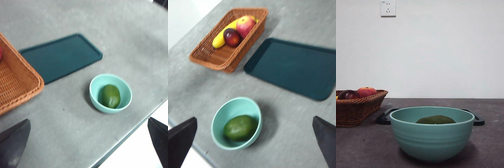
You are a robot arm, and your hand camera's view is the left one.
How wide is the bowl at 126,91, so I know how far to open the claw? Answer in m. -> 0.121
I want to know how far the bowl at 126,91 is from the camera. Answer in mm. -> 461
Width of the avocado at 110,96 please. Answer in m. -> 0.057
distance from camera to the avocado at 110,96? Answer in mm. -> 436
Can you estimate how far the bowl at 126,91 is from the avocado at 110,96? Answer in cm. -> 5.6
